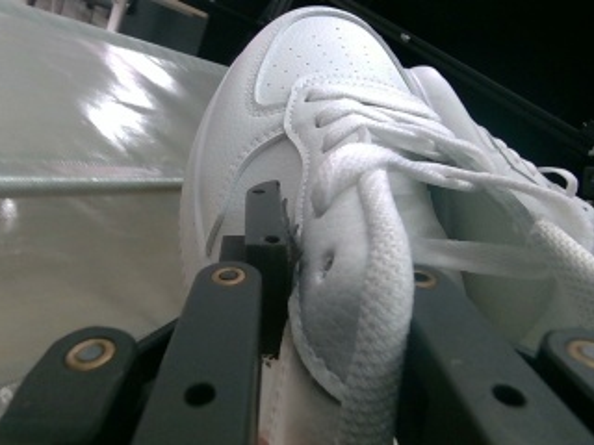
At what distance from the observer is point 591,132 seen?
42.24 inches

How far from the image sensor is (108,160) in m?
0.56

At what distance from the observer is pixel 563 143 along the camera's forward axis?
1099 mm

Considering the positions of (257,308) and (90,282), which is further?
(90,282)

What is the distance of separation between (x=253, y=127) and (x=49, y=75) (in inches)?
28.21

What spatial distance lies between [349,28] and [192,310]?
159 millimetres

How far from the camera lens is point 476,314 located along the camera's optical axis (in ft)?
0.23

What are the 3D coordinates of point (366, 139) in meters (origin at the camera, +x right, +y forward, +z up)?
(0.019, 0.110, 0.022)

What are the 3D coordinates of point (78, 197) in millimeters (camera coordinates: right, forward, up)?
(-264, 469, 30)

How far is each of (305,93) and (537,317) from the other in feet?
0.32

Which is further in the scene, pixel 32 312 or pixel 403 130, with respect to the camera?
pixel 32 312

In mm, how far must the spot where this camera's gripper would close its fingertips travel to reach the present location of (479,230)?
48

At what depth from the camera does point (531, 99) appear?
1.16m

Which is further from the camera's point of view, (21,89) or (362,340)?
(21,89)

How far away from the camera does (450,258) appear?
10.8 cm

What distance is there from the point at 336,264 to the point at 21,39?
0.91 metres

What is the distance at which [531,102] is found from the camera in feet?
3.78

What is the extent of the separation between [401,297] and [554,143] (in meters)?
1.25

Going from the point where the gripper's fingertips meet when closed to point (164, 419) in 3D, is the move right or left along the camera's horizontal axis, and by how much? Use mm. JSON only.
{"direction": "left", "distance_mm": 20}

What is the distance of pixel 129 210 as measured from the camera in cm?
50.0

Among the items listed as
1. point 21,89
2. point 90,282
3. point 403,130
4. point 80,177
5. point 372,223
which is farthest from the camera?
point 21,89

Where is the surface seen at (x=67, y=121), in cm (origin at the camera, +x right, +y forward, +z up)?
(-35.0, 58.9, 15.4)

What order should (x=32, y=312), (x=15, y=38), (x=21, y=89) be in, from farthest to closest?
(x=15, y=38) > (x=21, y=89) > (x=32, y=312)

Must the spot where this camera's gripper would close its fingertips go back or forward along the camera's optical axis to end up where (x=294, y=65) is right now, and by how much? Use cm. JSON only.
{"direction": "forward", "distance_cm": 4.8}

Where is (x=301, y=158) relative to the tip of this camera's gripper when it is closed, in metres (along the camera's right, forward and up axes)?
(-0.003, 0.004, 0.025)

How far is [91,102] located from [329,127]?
69.0 cm

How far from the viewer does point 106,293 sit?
0.38m
